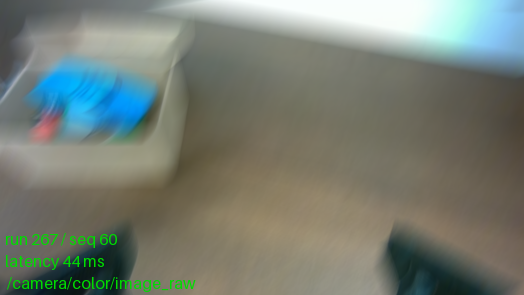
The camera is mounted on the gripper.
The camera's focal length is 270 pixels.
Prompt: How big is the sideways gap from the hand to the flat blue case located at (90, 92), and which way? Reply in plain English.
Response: 8.4 inches to the left to line up with the flat blue case located at (90, 92).

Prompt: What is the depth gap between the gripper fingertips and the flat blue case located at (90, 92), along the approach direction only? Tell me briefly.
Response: Something like 10.0 inches.

